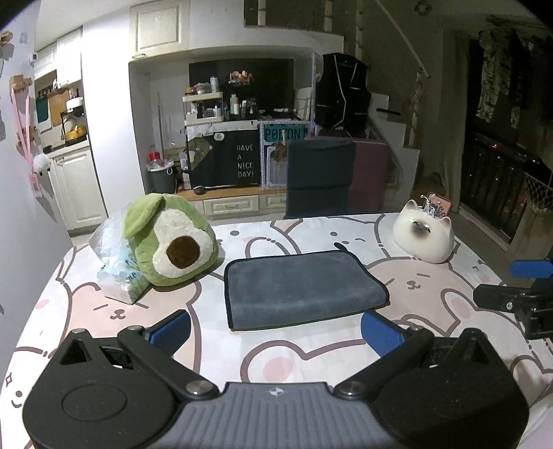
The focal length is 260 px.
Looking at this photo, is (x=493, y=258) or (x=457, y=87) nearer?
(x=493, y=258)

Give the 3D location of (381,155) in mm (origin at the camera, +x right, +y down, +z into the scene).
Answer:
(891, -809, 1925)

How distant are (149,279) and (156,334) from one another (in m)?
0.411

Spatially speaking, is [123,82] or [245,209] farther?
[245,209]

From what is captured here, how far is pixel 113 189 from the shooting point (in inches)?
75.20

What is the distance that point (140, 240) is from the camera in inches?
17.90

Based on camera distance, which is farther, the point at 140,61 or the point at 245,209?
the point at 245,209

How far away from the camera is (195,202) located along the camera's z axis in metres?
2.144

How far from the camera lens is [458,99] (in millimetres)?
1983

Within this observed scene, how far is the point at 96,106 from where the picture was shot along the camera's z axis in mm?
1456

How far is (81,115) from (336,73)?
2.244m

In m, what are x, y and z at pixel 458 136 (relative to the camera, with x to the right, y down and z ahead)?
(2.099, -1.326, 2.185)

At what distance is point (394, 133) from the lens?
2.041 meters

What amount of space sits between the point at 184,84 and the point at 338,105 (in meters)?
1.399

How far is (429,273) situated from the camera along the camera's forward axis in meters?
0.543

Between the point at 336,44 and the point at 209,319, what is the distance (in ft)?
7.052

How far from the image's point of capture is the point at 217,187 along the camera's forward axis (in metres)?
2.205
